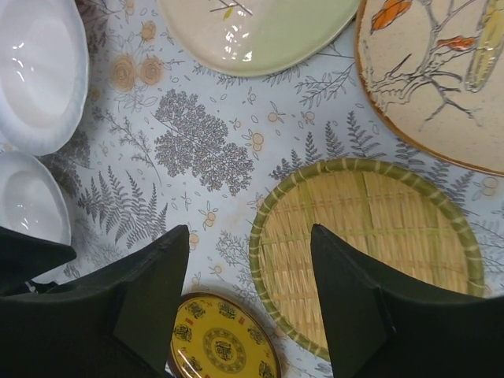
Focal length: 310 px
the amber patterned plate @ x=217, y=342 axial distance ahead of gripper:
0.012 meters.
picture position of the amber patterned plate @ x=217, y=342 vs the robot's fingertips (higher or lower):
Lower.
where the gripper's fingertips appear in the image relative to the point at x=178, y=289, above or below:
Above.
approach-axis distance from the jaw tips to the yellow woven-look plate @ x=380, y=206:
0.063 meters.
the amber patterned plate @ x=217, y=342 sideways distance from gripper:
0.037 meters to the left.
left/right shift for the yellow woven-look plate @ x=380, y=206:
0.099 meters to the right.
